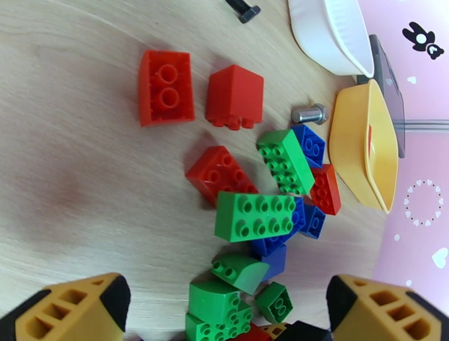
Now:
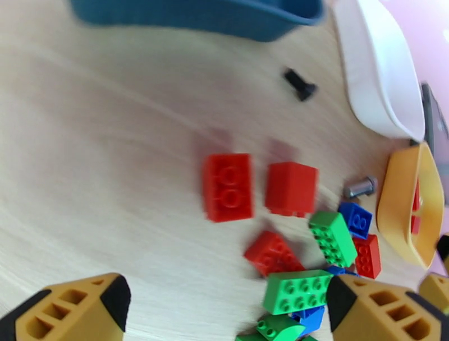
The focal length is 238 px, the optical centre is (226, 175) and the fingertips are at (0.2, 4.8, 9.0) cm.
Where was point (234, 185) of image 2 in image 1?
[173, 84]
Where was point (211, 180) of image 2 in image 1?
[147, 81]
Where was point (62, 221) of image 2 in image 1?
out of view
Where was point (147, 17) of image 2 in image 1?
out of view
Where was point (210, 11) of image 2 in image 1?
out of view
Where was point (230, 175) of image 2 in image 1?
[168, 74]
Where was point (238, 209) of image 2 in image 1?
[177, 110]
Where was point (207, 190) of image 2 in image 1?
[143, 94]
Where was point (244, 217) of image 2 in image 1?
[184, 120]
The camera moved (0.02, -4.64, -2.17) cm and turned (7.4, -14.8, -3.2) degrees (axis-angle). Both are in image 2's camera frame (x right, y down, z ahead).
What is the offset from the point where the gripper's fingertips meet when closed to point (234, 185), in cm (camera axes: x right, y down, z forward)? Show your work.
Same point in image 1: (173, 84)
Lens distortion: too large to triangulate
Depth ≈ 17.2 cm
Right of the camera = (x − centre x) × depth / focal length = (234 − 226) × 17.2 / 238 = 0.6 cm
Down from the camera = (y − centre y) × depth / focal length = (185 − 175) × 17.2 / 238 = 0.7 cm
Offset = (right, down, depth) − fingertips = (0.6, 0.7, 17.2) − (0.2, 4.8, 9.0) = (0.4, -4.1, 8.2) cm
Between the fingers? no
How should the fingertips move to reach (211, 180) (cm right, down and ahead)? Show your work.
Same point in image 1: (147, 81)
Lens distortion: too large to triangulate
Depth ≈ 16.2 cm
Right of the camera = (x − centre x) × depth / focal length = (211 − 226) × 16.2 / 238 = -1.0 cm
Down from the camera = (y − centre y) × depth / focal length = (180 − 175) × 16.2 / 238 = 0.3 cm
Offset = (right, down, depth) − fingertips = (-1.0, 0.3, 16.2) − (0.2, 4.8, 9.0) = (-1.2, -4.5, 7.2) cm
Between the fingers? no
